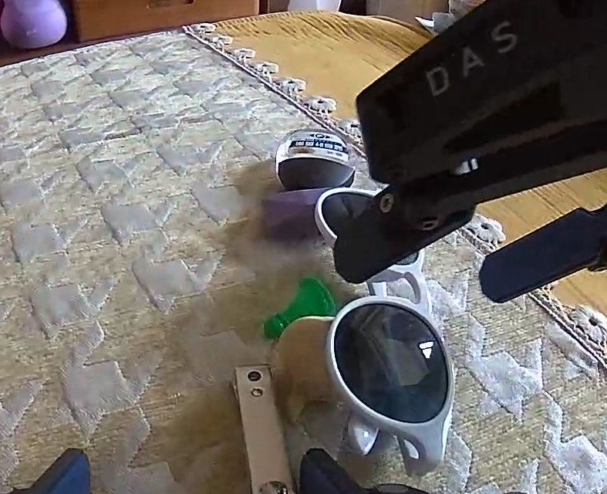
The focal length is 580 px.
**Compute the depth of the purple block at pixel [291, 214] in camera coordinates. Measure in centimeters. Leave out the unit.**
24.6

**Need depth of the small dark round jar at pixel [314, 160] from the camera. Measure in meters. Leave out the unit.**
0.272

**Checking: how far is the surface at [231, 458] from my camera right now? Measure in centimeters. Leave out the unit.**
16.4

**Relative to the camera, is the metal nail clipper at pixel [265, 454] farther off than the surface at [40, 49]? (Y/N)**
N

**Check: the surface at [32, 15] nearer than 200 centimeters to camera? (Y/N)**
Y

